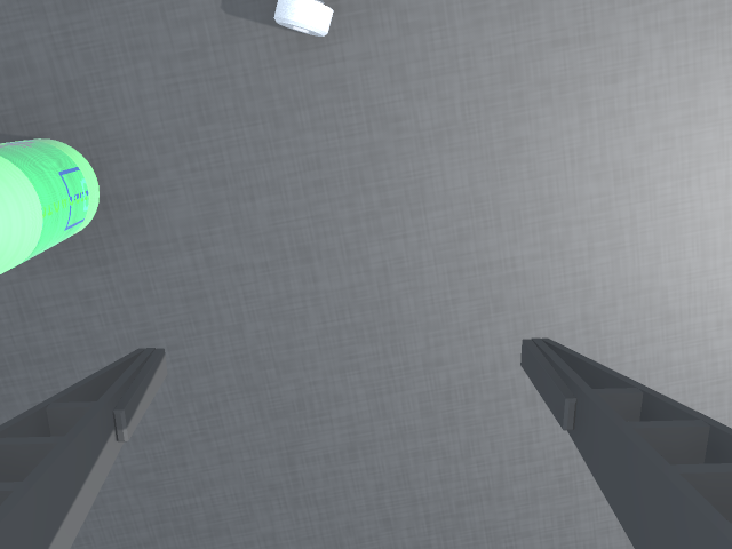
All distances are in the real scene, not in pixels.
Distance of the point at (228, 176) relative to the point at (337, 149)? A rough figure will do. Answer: Roughly 6 cm.
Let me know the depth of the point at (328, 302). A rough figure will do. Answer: The depth is 33 cm.
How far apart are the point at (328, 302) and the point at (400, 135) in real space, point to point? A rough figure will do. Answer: I get 9 cm.
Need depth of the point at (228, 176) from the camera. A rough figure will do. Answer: That's 31 cm.
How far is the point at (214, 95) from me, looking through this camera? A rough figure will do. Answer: About 30 cm.
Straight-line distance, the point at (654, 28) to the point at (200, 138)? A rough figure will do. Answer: Approximately 22 cm.
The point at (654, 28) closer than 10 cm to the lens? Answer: no
